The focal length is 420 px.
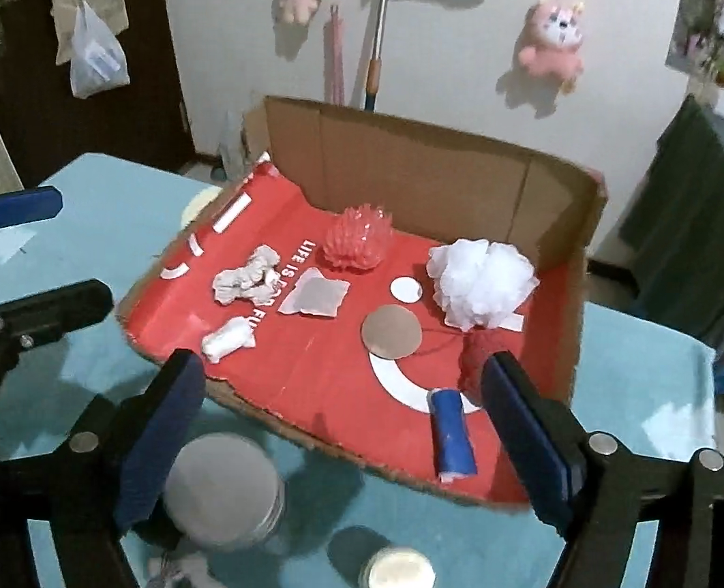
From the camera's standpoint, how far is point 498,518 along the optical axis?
27.5cm

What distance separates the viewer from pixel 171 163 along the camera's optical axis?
5.467 ft

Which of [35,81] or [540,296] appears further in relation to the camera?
[35,81]

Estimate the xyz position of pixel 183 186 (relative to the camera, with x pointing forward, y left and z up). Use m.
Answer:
(0.530, 0.246, 0.145)

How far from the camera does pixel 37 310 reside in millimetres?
111

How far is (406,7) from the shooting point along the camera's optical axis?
99.7 cm

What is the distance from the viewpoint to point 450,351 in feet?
1.209

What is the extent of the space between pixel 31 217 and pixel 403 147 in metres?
0.324

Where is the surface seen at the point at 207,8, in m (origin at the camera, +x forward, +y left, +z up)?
(1.207, 0.564, 1.035)

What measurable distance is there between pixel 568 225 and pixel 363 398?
0.250 metres

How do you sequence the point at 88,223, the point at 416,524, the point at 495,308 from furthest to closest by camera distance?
the point at 88,223 > the point at 495,308 > the point at 416,524

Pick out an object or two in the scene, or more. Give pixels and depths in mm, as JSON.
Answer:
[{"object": "fluffy keychain", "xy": [184, 586], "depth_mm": 225}, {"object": "cardboard box", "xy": [412, 164], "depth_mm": 398}]

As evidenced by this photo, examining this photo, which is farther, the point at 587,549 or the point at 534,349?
the point at 534,349

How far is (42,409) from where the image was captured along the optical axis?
0.307 meters

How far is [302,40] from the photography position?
119.9 centimetres

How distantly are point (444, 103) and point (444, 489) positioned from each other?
118.9 cm

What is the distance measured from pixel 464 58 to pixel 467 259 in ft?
3.178

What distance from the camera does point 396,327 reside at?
37.3 cm
